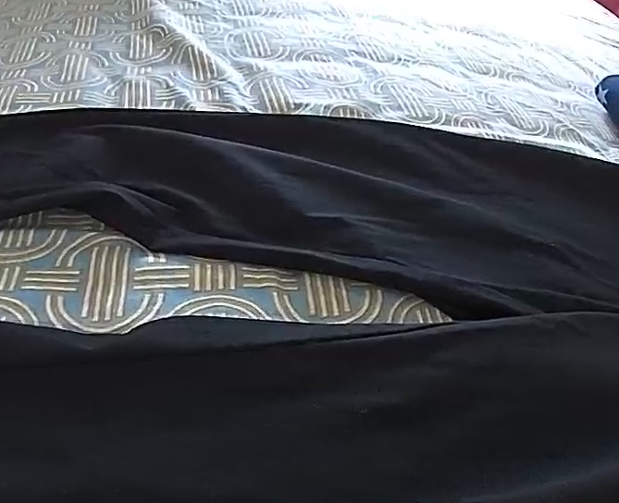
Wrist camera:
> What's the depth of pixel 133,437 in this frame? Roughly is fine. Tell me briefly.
0.22 metres or so.
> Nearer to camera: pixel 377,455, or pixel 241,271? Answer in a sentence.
That's pixel 377,455.
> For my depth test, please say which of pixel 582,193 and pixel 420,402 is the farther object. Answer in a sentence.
Pixel 582,193 lies farther out.
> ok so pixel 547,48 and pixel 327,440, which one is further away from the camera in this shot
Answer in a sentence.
My answer is pixel 547,48.
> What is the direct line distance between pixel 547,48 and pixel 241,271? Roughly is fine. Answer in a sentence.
That's roughly 0.68 metres.
